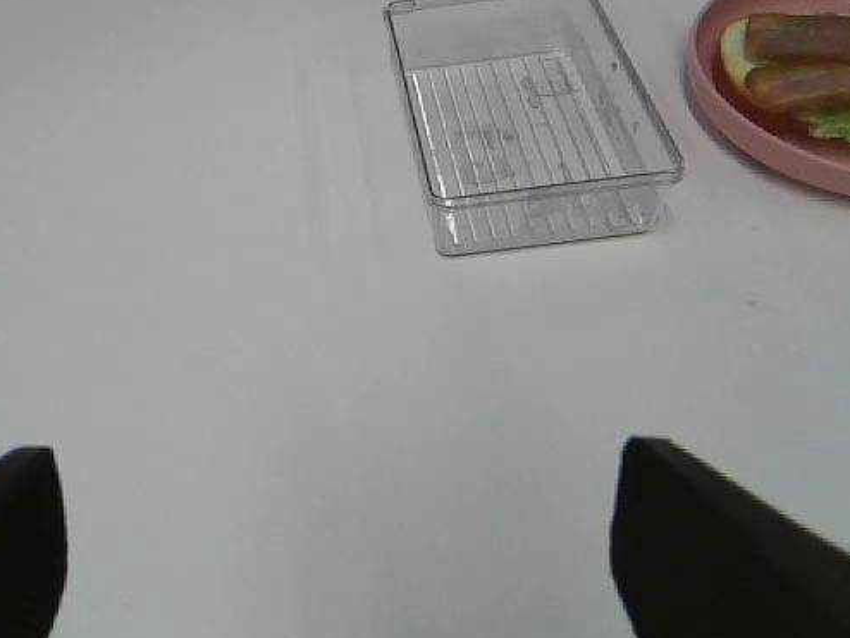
For alignment with the plate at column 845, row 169, what lateral step should the arm take (millimetres)?
right by 281

What distance is the plate from the camera at (millimetres)? Just the number.
464

